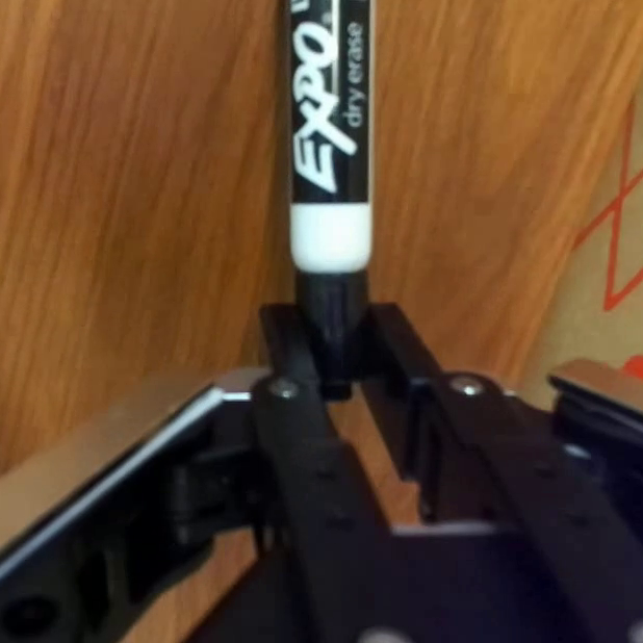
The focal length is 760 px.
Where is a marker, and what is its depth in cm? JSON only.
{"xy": [320, 53], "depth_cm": 15.4}
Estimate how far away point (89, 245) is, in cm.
18.2
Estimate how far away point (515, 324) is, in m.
0.22
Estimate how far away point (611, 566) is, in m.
0.08
